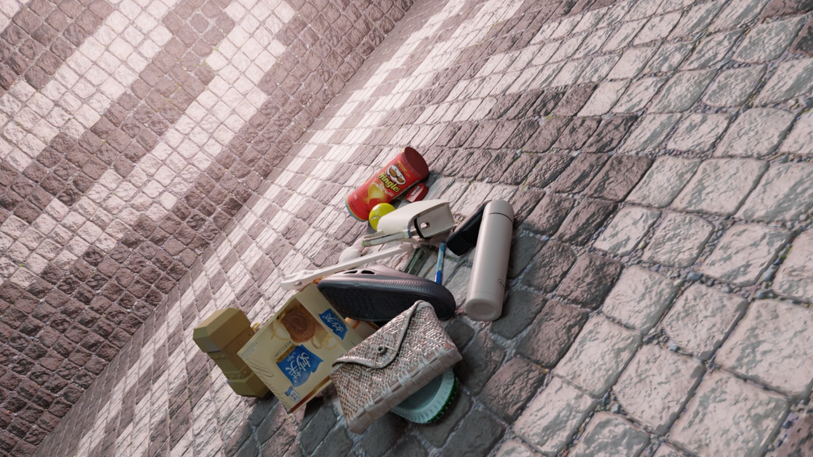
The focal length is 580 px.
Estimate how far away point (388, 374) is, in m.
0.80
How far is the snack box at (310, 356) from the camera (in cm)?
102.2
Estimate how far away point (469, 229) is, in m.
0.99
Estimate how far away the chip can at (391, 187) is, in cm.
142.0
